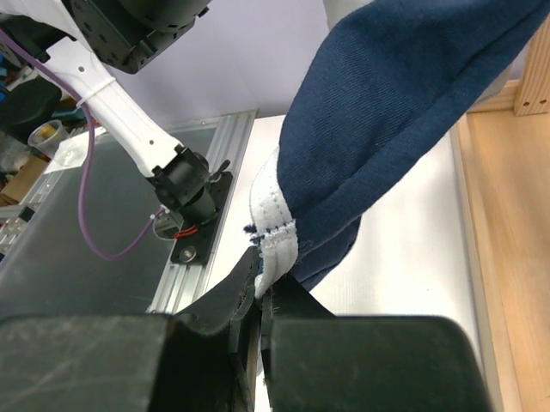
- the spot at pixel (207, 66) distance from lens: 69.5 cm
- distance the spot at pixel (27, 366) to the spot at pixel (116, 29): 24.9 cm
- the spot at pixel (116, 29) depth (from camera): 22.4 cm
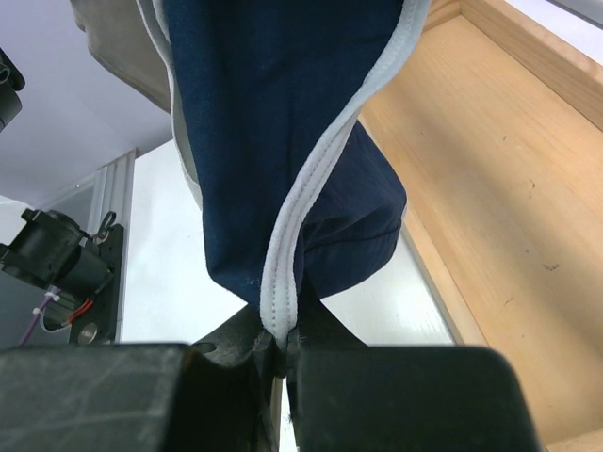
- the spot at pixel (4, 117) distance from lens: 20.7 cm
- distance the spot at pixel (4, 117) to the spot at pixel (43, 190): 62.7 cm
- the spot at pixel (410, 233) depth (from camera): 33.6 cm
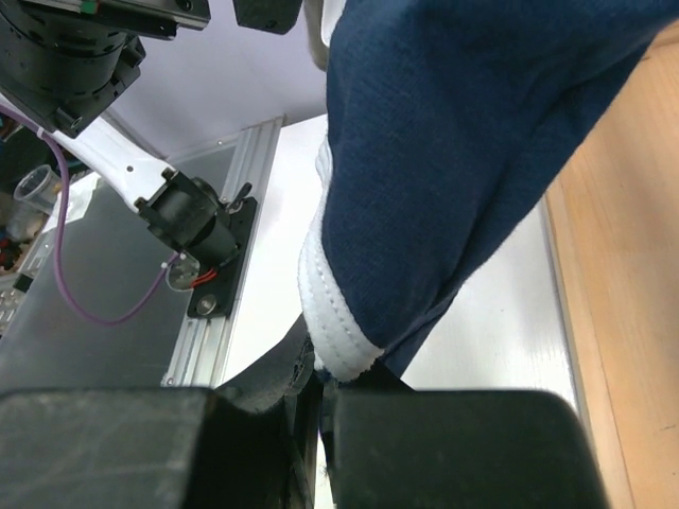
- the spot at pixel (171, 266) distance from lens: 63.7 cm
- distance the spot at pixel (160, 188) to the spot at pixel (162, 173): 1.8 cm
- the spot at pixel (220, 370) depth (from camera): 49.8 cm
